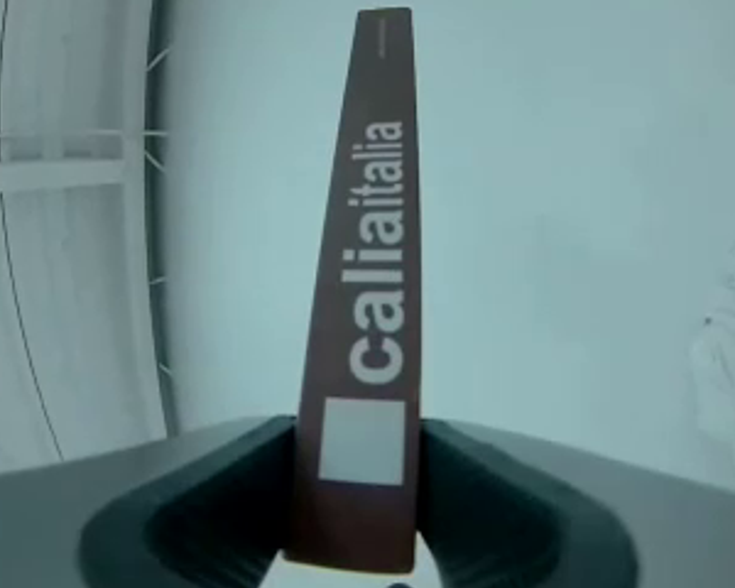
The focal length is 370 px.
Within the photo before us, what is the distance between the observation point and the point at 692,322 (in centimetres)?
55.8

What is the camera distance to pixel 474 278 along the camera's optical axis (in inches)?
30.98

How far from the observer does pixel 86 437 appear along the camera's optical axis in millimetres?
1682

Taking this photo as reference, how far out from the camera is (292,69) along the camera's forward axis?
907 mm

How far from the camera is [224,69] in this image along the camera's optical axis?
41.98 inches

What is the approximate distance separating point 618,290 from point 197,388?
1.727m

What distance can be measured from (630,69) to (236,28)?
1.146 metres

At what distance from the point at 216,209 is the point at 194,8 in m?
0.809

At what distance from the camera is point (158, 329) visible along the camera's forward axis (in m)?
1.759

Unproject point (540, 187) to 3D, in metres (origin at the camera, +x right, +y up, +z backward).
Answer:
(0.335, 0.199, -0.656)

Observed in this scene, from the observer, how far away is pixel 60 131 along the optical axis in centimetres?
116.5

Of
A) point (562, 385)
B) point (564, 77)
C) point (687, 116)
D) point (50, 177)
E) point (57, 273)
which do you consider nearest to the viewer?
point (687, 116)

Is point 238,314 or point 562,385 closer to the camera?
point 562,385

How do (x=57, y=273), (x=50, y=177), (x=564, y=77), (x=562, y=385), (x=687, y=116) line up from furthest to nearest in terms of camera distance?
(x=57, y=273) > (x=50, y=177) > (x=562, y=385) > (x=564, y=77) > (x=687, y=116)

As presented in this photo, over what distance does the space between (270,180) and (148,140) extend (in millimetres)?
809

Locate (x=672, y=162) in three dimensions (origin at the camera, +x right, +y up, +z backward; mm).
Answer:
(530, 208, -507)

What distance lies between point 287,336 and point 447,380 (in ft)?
1.789

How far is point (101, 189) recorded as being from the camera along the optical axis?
136.5 centimetres

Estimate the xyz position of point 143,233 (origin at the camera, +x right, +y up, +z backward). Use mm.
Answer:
(-989, 242, -1464)

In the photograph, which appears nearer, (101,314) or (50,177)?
(50,177)

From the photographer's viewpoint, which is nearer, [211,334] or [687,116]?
[687,116]

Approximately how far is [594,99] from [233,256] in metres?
1.152

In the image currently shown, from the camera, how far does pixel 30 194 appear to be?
3.774ft
